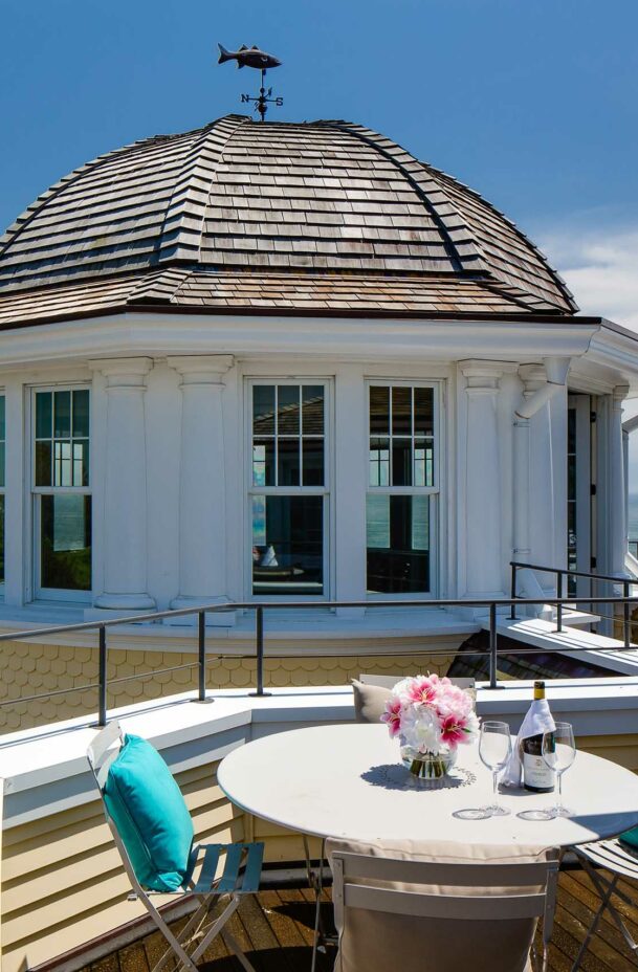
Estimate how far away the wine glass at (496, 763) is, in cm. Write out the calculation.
Endpoints: (494, 720), (494, 816)
True span ≈ 34.3 cm
Apparent span = 816 - 720 = 96 px
Focal length ≈ 890 px
Depth = focal length · true span / apparent span = 890 · 34.3 / 96 = 318.0 cm
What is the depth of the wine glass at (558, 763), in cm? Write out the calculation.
Endpoints: (559, 722), (559, 817)
True span ≈ 34.4 cm
Apparent span = 817 - 722 = 95 px
Depth = focal length · true span / apparent span = 890 · 34.4 / 95 = 322.3 cm
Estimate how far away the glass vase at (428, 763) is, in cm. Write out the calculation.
Endpoints: (401, 757), (455, 762)
True span ≈ 21.3 cm
Apparent span = √((455 - 401)² + (762 - 757)²) = 54 px
Depth = focal length · true span / apparent span = 890 · 21.3 / 54 = 351.1 cm
